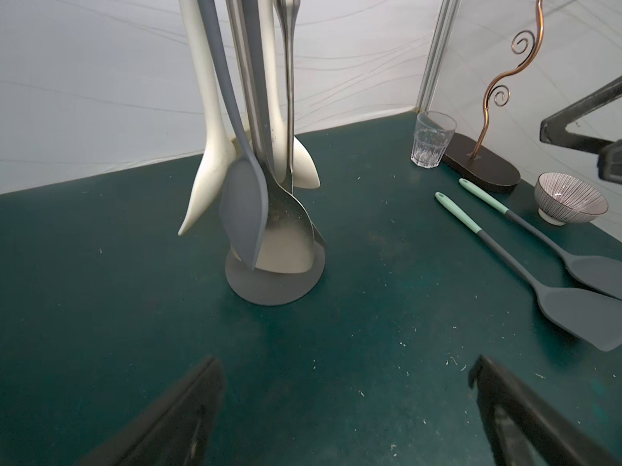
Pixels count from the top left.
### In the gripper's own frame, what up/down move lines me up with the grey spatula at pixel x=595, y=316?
Down by 15.5 cm

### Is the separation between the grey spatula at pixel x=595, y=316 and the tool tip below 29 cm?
No

